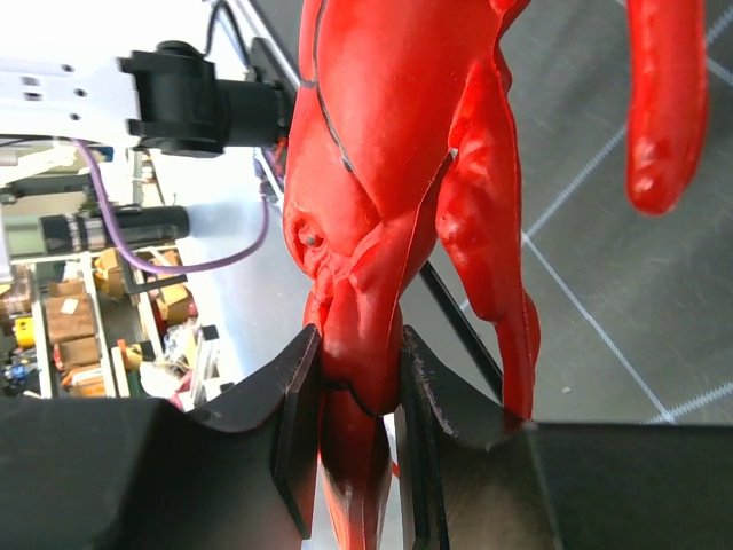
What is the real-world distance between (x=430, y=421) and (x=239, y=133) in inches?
16.10

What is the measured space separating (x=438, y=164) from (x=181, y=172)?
0.886 metres

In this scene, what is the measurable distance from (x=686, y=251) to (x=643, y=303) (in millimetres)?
30

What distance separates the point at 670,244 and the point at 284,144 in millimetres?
357

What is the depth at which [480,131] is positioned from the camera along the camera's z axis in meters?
0.096

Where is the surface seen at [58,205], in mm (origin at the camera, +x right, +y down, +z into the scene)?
(-860, -192, 1234)

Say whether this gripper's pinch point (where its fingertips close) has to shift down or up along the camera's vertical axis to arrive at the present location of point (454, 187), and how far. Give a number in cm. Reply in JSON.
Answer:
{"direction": "up", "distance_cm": 3.8}

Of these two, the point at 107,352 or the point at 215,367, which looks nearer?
the point at 215,367

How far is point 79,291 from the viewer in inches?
152.60

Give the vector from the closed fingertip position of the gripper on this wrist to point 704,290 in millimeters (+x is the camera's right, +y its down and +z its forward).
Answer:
(140, -12, 32)

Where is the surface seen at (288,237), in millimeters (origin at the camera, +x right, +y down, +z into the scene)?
(-23, -10, 127)

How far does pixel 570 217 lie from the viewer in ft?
0.737

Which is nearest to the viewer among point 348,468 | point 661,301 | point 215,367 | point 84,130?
point 348,468

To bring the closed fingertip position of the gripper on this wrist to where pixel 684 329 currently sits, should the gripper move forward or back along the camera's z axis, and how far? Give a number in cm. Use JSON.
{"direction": "forward", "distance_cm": 4.0}

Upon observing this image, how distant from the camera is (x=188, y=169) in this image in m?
0.834

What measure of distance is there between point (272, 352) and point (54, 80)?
1.233ft

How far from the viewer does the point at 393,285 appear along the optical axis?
0.109m

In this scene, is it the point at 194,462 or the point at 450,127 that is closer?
the point at 194,462

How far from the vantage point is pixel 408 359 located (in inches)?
4.10

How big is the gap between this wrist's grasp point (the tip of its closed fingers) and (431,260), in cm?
17.3

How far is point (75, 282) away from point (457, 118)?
15.136 feet

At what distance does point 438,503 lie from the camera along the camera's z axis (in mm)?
64

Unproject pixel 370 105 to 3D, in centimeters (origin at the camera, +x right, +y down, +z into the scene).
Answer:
(0.1, -3.7, 9.8)

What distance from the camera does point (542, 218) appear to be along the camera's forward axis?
23.8 centimetres

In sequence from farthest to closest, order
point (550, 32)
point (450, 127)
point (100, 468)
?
point (550, 32) > point (450, 127) > point (100, 468)

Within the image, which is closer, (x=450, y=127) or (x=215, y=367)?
(x=450, y=127)

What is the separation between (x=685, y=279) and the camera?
0.611ft
